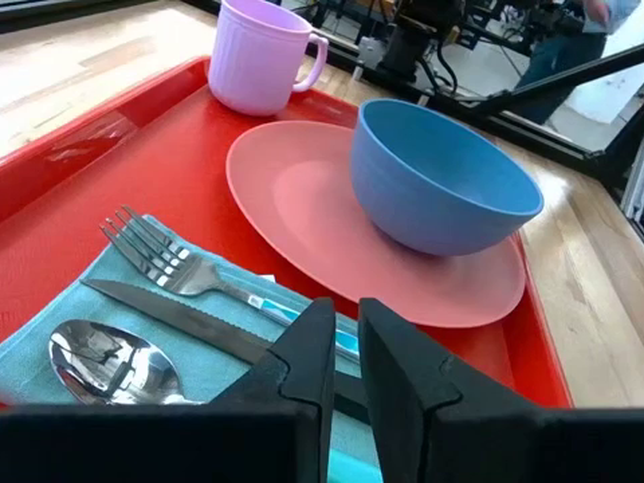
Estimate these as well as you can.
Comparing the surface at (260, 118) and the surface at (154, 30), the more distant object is the surface at (154, 30).
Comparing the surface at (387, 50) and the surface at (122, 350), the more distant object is the surface at (387, 50).
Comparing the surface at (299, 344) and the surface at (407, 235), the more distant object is the surface at (407, 235).
